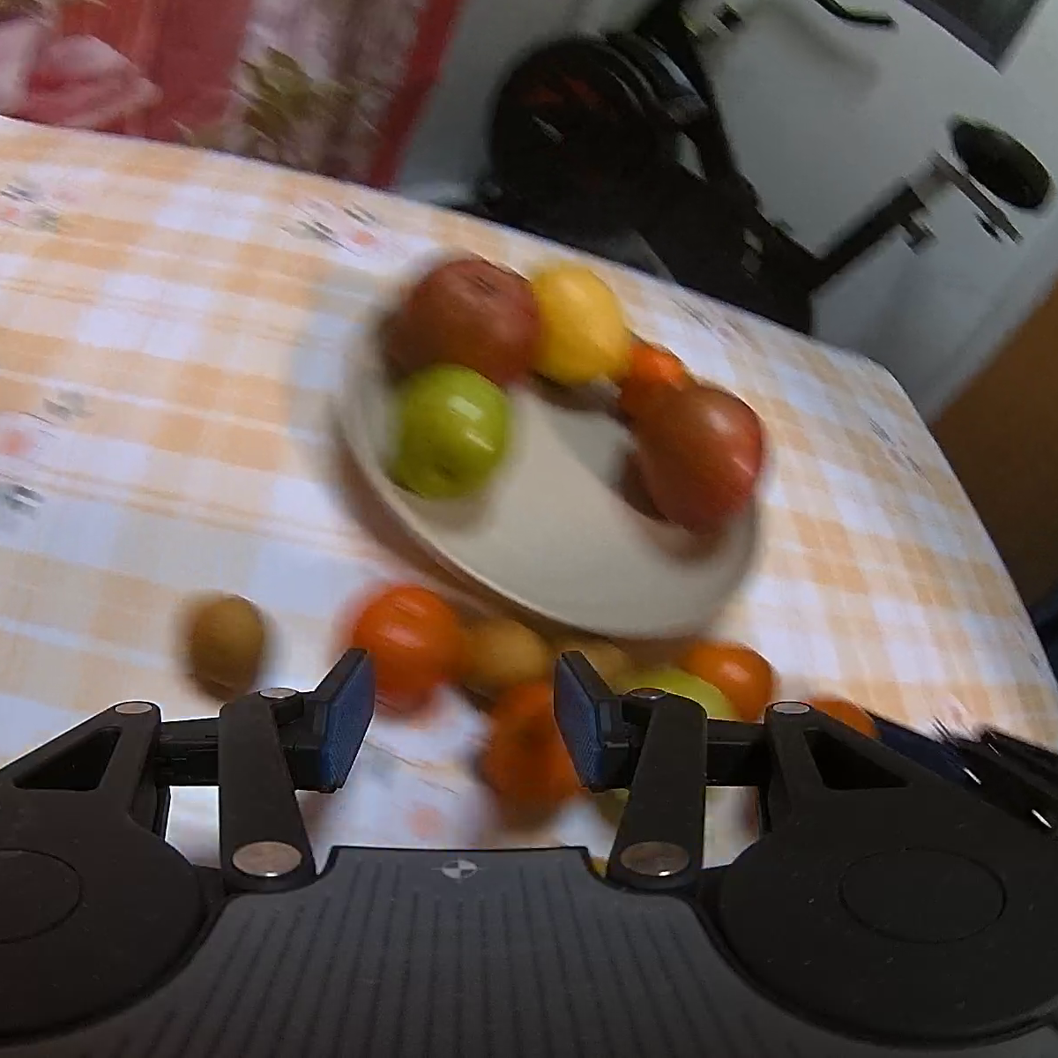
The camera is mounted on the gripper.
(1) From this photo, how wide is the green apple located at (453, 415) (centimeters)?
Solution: around 3.9 cm
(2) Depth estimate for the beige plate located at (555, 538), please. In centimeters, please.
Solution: around 26.1 cm
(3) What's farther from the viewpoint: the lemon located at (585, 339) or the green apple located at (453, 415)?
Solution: the lemon
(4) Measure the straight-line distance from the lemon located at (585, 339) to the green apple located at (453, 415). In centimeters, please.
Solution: around 9.8 cm
